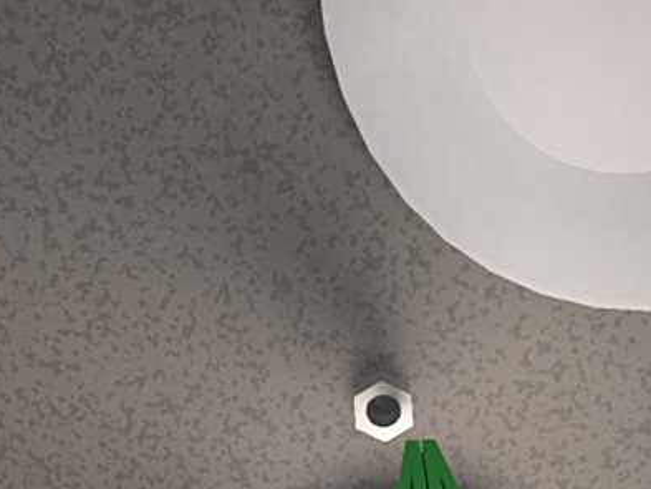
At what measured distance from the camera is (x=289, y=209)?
5.90 inches

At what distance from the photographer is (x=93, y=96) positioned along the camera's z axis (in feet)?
0.52

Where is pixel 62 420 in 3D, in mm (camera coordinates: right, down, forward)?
(-97, 67, 168)

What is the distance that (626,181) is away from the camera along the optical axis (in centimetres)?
12.8

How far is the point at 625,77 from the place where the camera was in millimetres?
128

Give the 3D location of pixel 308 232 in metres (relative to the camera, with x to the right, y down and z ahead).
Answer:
(-0.004, -0.003, 0.150)

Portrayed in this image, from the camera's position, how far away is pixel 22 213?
0.16m

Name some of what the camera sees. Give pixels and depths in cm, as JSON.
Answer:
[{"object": "plate", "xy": [628, 78], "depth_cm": 12.8}, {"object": "nut", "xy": [376, 420], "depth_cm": 14.5}]

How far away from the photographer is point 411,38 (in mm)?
129

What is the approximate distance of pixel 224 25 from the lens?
0.489 feet

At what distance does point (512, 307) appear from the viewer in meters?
0.14
